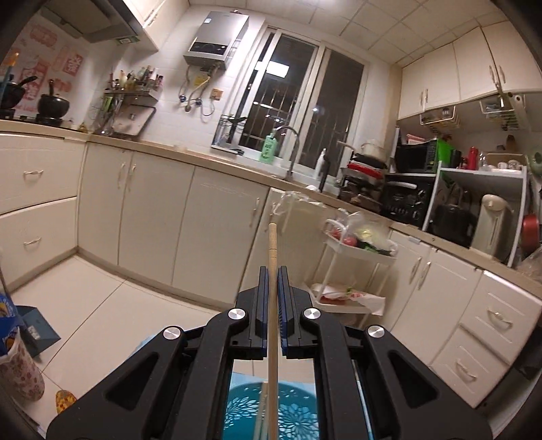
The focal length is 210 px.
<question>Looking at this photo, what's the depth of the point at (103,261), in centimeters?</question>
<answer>96.6 cm.</answer>
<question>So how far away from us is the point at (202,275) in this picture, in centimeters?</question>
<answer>103.9 cm.</answer>
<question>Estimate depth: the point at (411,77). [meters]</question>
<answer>1.202 m.</answer>
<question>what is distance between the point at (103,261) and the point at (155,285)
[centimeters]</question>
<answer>39.1 cm.</answer>
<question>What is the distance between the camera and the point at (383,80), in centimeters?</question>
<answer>144.6 cm.</answer>
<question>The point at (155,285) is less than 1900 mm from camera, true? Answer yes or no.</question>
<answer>Yes.</answer>
